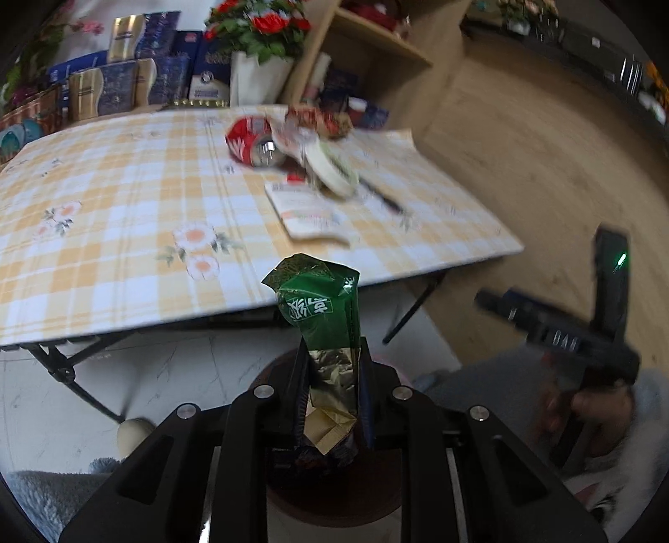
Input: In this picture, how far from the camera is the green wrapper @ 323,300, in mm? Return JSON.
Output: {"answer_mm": 104}
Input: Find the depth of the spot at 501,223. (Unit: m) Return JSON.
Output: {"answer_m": 0.609}
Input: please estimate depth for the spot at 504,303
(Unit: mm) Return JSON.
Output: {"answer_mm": 167}
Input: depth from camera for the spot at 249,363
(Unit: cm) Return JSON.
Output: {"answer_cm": 62.4}
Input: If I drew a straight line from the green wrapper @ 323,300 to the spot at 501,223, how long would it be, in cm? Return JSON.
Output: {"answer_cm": 71.9}
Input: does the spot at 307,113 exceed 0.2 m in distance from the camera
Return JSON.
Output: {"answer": true}
